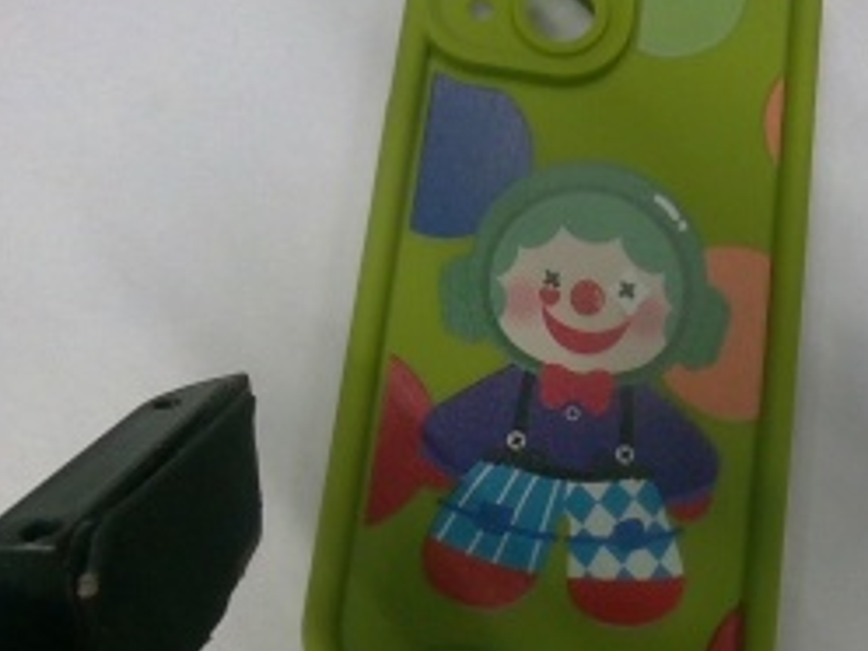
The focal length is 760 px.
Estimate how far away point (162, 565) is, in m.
0.070
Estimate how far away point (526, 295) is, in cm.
12.8
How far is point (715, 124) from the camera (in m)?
0.134
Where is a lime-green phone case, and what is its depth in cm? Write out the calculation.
Pixel: (547, 572)
Edge pixels: (353, 328), (793, 362)
Size in pixels = √((793 - 353)² + (362 - 328)²) = 441 px
Physical size ≈ 7.4 cm
Distance = focal length · physical size / size in pixels = 760 · 7.4 / 441 = 12.8 cm
